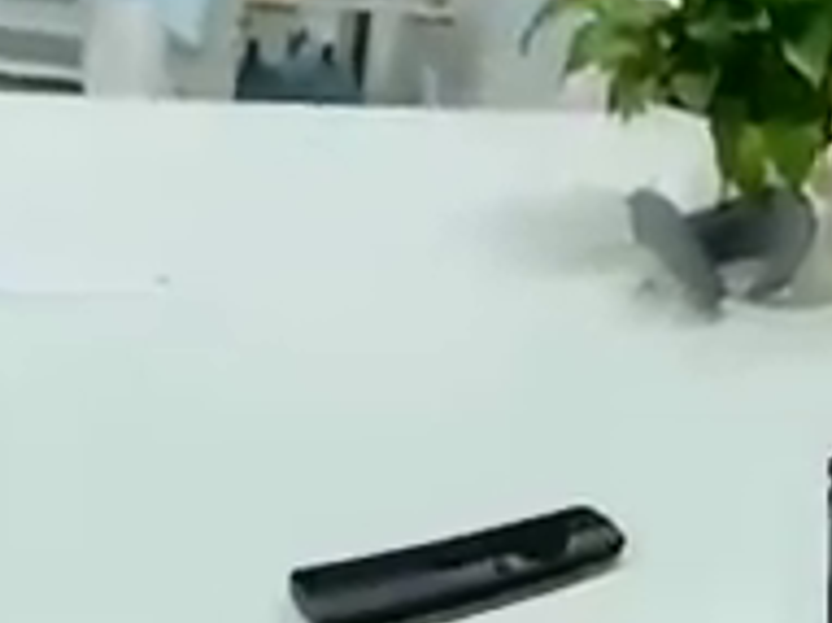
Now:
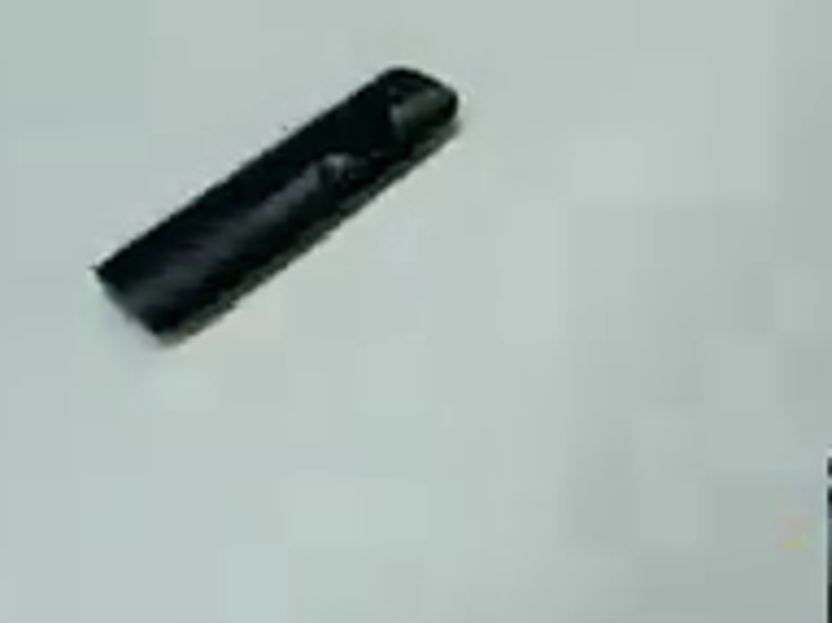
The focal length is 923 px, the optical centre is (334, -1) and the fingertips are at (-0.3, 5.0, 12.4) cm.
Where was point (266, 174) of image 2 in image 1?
[452, 551]
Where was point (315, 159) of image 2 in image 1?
[496, 553]
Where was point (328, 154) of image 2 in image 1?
[508, 553]
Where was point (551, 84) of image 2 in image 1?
[716, 553]
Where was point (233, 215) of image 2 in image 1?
[414, 572]
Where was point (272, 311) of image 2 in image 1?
out of view
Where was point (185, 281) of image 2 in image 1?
[362, 605]
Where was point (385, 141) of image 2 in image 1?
[557, 557]
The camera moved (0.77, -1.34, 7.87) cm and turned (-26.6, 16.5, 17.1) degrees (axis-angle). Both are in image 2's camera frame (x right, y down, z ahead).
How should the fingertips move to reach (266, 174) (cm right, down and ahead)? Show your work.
Same point in image 1: (452, 551)
Lens distortion: too large to triangulate
Depth by eye ~ 32.7 cm
Right of the camera = (x - centre x) * depth / focal length = (266 - 334) * 32.7 / 923 = -2.4 cm
Down from the camera = (y - centre y) * depth / focal length = (174 - (-1)) * 32.7 / 923 = 6.2 cm
From the fingertips = (right, down, depth) - fingertips = (-2.4, 6.2, 32.7) - (-0.3, 5.0, 12.4) = (-2.1, 1.2, 20.3) cm
Would closing now pinch that exact spot? no
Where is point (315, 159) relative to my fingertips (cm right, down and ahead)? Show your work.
Same point in image 1: (496, 553)
Lens distortion: too large to triangulate
Depth by eye ~ 33.2 cm
Right of the camera = (x - centre x) * depth / focal length = (315 - 334) * 33.2 / 923 = -0.7 cm
Down from the camera = (y - centre y) * depth / focal length = (159 - (-1)) * 33.2 / 923 = 5.8 cm
From the fingertips = (right, down, depth) - fingertips = (-0.7, 5.8, 33.2) - (-0.3, 5.0, 12.4) = (-0.4, 0.8, 20.8) cm
Would closing now pinch that exact spot? no
